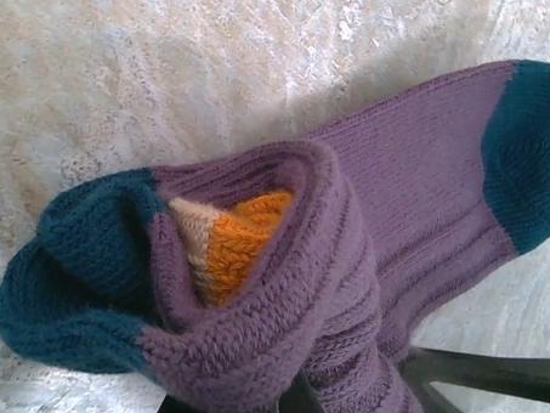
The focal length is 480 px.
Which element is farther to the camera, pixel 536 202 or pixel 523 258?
pixel 523 258

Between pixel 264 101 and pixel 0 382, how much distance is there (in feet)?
0.284

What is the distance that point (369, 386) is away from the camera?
11.0 centimetres

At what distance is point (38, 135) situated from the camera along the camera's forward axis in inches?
3.50

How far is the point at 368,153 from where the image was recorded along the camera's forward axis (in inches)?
5.47

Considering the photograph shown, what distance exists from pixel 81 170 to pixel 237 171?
1.36 inches

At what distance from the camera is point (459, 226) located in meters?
0.170

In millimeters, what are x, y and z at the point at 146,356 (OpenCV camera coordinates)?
(-18, 21, 67)

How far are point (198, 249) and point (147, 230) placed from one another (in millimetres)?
12

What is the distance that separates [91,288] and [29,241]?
0.054ft

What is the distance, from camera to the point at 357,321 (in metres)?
0.103

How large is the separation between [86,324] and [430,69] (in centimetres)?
13.3

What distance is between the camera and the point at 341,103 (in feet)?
0.450

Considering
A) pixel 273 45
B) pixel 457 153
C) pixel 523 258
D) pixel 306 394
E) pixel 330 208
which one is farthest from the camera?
pixel 523 258

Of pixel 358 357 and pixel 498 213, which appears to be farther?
pixel 498 213

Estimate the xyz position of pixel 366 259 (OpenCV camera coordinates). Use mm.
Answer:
(19, 11, 105)

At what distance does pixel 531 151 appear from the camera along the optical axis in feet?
0.545

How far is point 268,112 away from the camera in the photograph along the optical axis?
0.400ft

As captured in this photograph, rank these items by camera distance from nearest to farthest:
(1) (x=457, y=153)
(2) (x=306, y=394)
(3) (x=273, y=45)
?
1. (2) (x=306, y=394)
2. (3) (x=273, y=45)
3. (1) (x=457, y=153)

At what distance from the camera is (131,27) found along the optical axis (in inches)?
3.79

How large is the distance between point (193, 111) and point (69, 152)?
30 millimetres

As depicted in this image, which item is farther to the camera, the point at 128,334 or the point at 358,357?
the point at 358,357

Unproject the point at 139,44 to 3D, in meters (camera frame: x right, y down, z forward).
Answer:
(-0.029, -0.034, 0.098)
